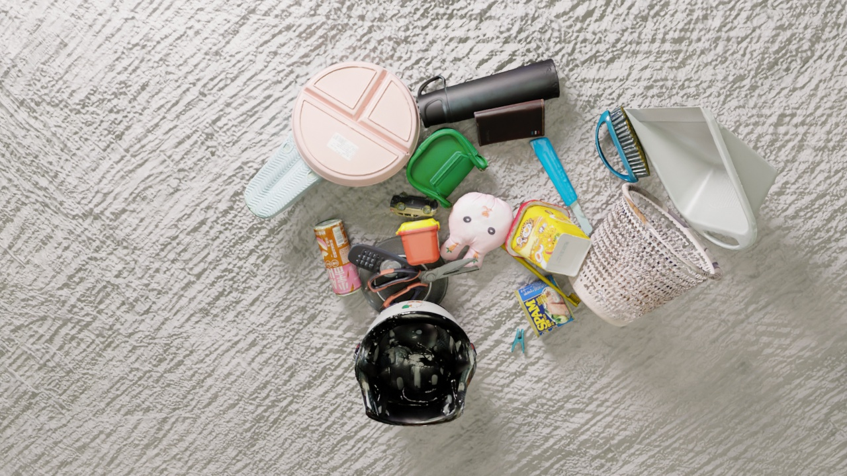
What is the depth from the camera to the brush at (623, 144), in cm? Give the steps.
Opposite edges: (604, 111), (636, 182)
Actual size parallel to the image plane ≈ 14.0 cm
Size in the image = √((636 − 604)² + (182 − 111)²) = 78 px
Focal length ≈ 610 px
Distance from the camera = focal length × actual size / size in the image = 610 × 14.0 / 78 = 109.5 cm
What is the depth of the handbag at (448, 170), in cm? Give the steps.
Opposite edges: (466, 138), (418, 190)
Actual size parallel to the image plane ≈ 13.1 cm
Size in the image = √((466 − 418)² + (190 − 138)²) = 71 px
Distance from the camera = focal length × actual size / size in the image = 610 × 13.1 / 71 = 112.5 cm
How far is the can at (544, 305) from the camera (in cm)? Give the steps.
Opposite edges: (533, 282), (555, 328)
Actual size parallel to the image plane ≈ 10.0 cm
Size in the image = √((555 − 533)² + (328 − 282)²) = 51 px
Distance from the camera = focal length × actual size / size in the image = 610 × 10.0 / 51 = 119.6 cm
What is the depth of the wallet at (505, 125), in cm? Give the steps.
Opposite edges: (476, 128), (544, 117)
Actual size parallel to the image plane ≈ 12.2 cm
Size in the image = √((544 − 476)² + (128 − 117)²) = 69 px
Distance from the camera = focal length × actual size / size in the image = 610 × 12.2 / 69 = 107.9 cm
